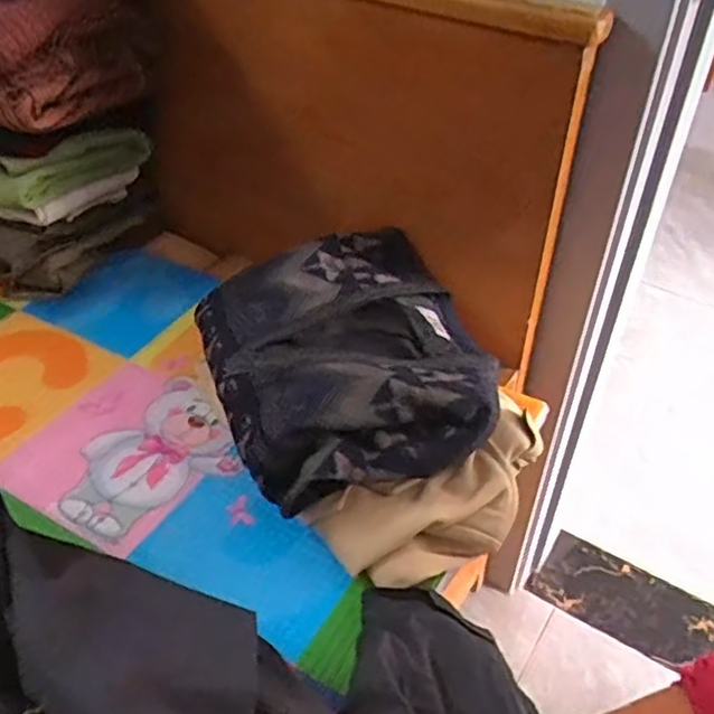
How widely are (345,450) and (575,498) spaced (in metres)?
1.10

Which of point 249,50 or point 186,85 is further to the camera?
point 186,85

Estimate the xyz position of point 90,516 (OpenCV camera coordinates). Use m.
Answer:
(-0.255, 0.153, 0.696)

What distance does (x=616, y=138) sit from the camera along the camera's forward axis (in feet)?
2.17

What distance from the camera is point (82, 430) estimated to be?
0.79 m

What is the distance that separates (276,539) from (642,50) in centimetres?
52.6

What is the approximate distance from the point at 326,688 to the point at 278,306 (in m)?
0.37

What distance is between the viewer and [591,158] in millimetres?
683

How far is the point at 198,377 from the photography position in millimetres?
830

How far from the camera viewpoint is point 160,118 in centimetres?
104.5

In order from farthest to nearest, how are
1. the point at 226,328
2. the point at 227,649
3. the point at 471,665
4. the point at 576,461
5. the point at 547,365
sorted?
the point at 576,461, the point at 547,365, the point at 226,328, the point at 471,665, the point at 227,649

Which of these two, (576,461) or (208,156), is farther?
(576,461)

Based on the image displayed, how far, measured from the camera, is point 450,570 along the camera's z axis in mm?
630

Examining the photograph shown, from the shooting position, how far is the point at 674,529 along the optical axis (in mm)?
1589

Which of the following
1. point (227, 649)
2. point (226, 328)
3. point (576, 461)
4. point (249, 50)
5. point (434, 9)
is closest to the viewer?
point (227, 649)

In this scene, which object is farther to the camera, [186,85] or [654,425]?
[654,425]

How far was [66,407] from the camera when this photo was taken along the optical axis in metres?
0.81

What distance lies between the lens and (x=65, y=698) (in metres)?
0.45

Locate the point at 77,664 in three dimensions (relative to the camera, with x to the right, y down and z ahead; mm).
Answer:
(-175, 193, 456)

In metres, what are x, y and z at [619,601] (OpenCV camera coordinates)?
(0.432, 0.403, 1.198)

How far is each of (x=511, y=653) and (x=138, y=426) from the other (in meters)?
0.70

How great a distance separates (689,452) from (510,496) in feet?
3.72

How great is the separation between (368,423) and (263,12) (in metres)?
0.49
